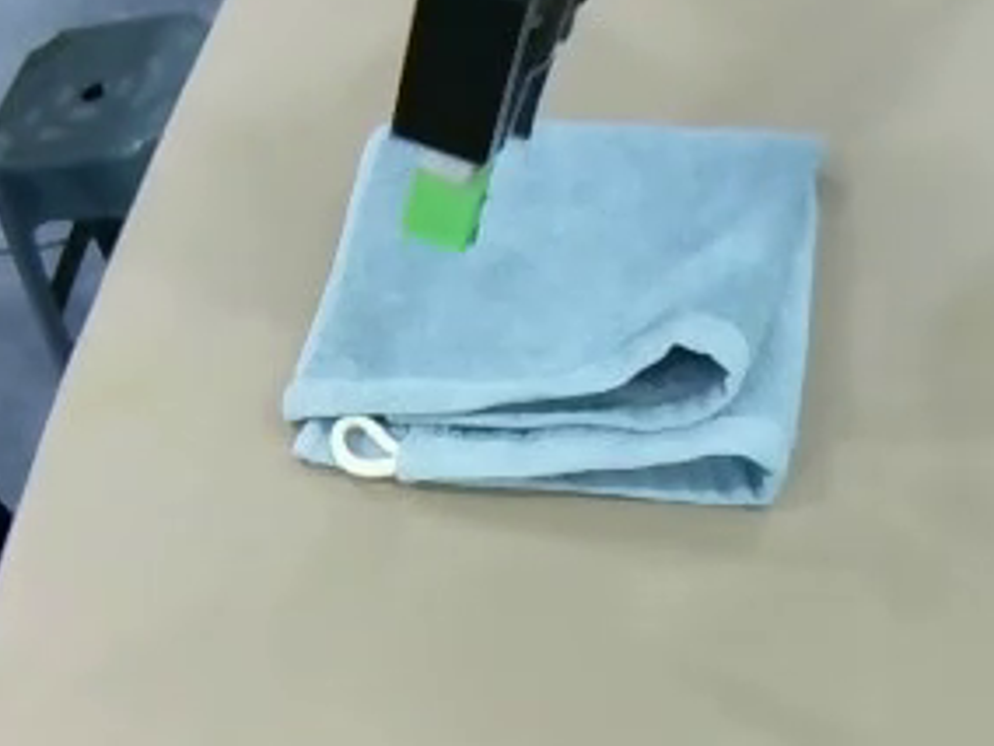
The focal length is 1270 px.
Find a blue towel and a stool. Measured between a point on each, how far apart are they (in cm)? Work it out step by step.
Blue towel: pixel (610, 344), depth ≈ 48.7 cm
Stool: pixel (68, 152), depth ≈ 127.2 cm
Gap in the image plane ≈ 72.8 cm
Depth gap = 127.2 − 48.7 = 78.5 cm
Total distance = √(gap in the image plane² + depth gap²) = √(72.8² + 78.5²) = 107.1 cm
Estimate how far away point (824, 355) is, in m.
0.487
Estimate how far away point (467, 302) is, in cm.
50.4
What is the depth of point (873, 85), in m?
0.569
